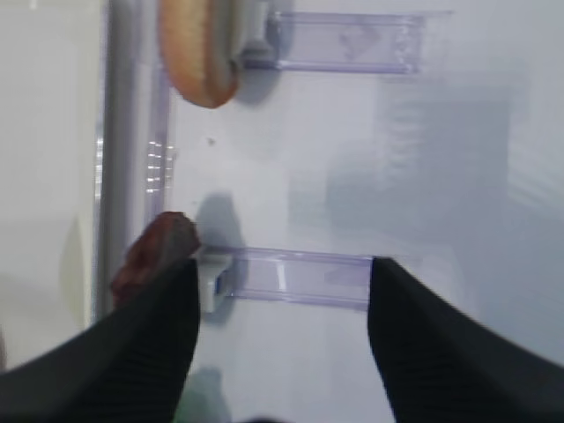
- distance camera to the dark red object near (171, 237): 22.1 cm
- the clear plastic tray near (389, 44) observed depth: 25.7 cm
